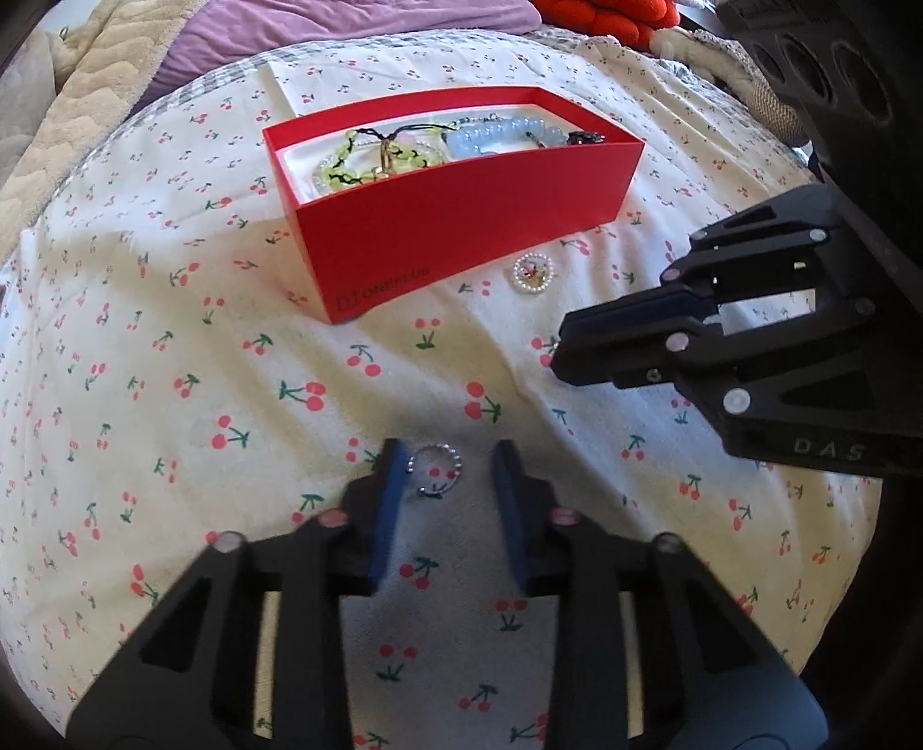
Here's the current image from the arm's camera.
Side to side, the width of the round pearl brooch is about 2.0 cm.
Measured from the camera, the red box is 13.0 cm away.
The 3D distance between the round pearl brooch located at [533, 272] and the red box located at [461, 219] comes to 4.6 cm.
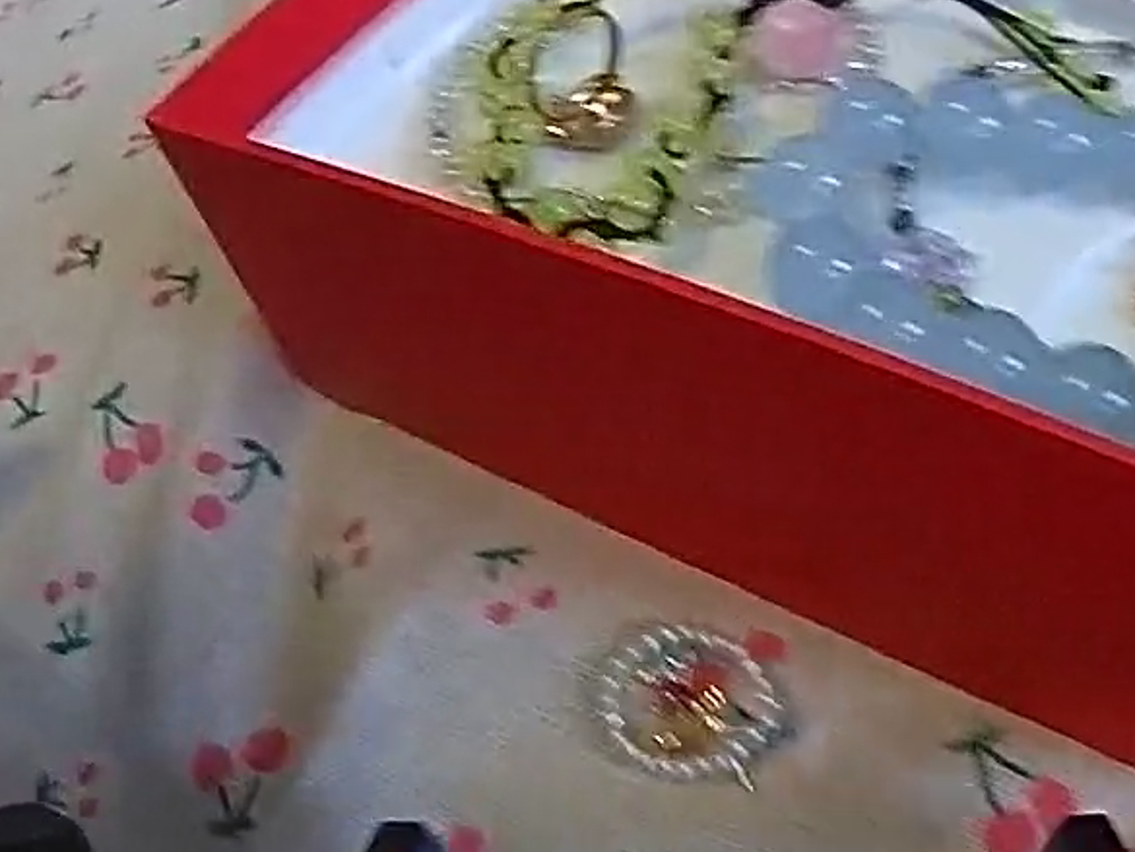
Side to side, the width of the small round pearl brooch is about 2.6 cm.
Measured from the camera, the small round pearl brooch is 14.6 cm away.
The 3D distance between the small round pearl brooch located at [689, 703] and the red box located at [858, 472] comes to 4.5 cm.
